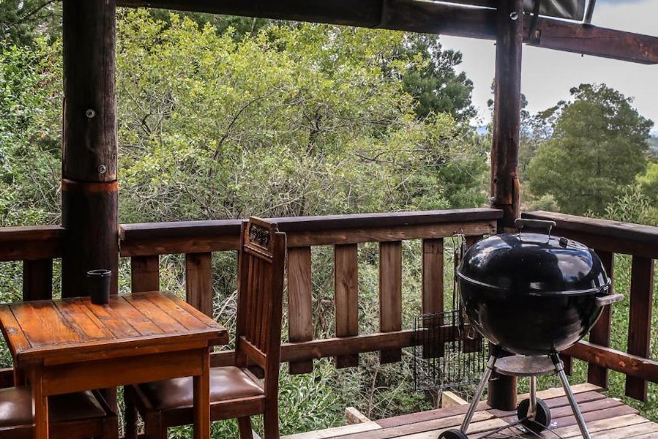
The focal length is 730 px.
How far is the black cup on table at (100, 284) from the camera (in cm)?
244.9
